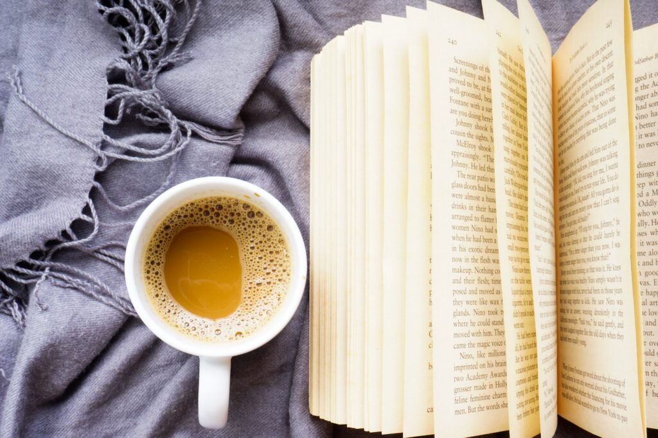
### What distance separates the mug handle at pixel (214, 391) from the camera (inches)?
14

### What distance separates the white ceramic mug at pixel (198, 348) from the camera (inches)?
14

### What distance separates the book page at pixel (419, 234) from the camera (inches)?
14

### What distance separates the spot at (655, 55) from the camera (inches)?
14

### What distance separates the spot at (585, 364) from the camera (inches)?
14

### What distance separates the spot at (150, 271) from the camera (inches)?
15

